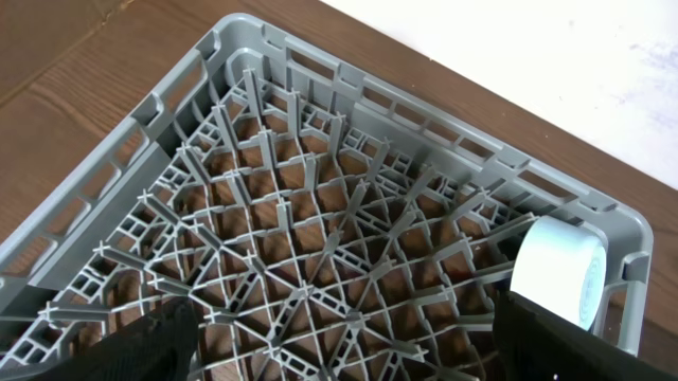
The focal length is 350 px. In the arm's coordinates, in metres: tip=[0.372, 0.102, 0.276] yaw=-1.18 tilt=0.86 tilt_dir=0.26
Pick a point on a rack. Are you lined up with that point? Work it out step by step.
Rack: pixel (351, 80)
Going straight down, the gripper lands at: (300, 328)
Offset right in the picture ≈ 0.041 m
Offset up in the picture ≈ 0.254 m
Picture right, in the arm's axes = (cos(yaw), sin(yaw)) = (cos(-1.18), sin(-1.18)) = (0.381, -0.925)
Picture up, in the arm's axes = (-sin(yaw), cos(yaw)) = (0.925, 0.381)
Move = offset right × picture right + offset up × picture up = 0.041 × (0.381, -0.925) + 0.254 × (0.925, 0.381) = (0.251, 0.059) m
Goal = tip + move = (0.372, 0.102) + (0.251, 0.059) = (0.623, 0.161) m
Length of the move = √(0.251² + 0.059²) = 0.258 m
Lined up (within 0.02 m)? 0.258 ≥ 0.02, so no
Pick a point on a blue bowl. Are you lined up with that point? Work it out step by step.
Blue bowl: pixel (559, 270)
Going straight down, the gripper lands at: (300, 328)
Offset right in the picture ≈ 0.218 m
Offset up in the picture ≈ 0.046 m
Picture right, in the arm's axes = (cos(yaw), sin(yaw)) = (cos(-1.18), sin(-1.18)) = (0.381, -0.925)
Picture up, in the arm's axes = (-sin(yaw), cos(yaw)) = (0.925, 0.381)
Move = offset right × picture right + offset up × picture up = 0.218 × (0.381, -0.925) + 0.046 × (0.925, 0.381) = (0.126, -0.184) m
Goal = tip + move = (0.372, 0.102) + (0.126, -0.184) = (0.498, -0.082) m
Length of the move = √(0.126² + (-0.184)²) = 0.223 m
Lined up (within 0.02 m)? 0.223 ≥ 0.02, so no
